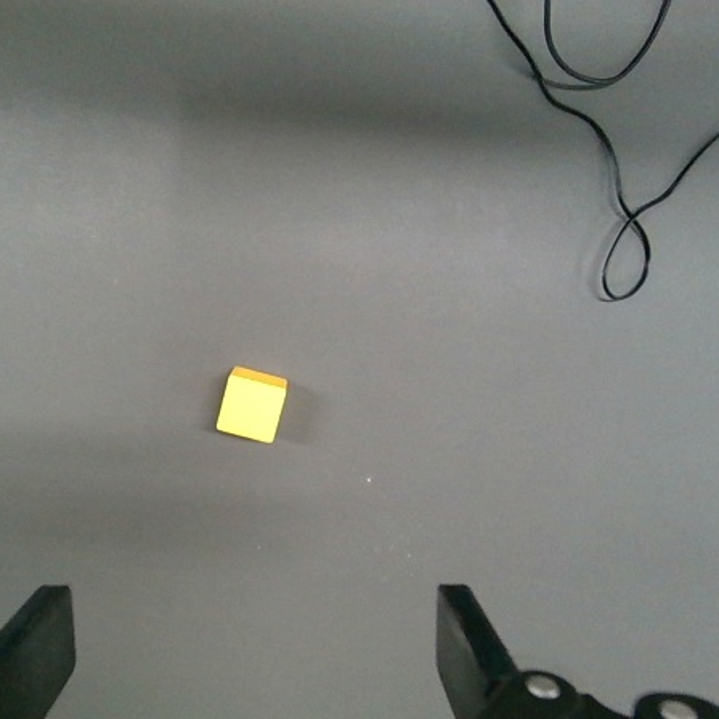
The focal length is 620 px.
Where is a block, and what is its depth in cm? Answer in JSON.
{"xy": [255, 394], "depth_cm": 52.6}
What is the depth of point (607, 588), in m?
0.610
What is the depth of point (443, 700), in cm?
63.2
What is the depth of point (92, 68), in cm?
53.6
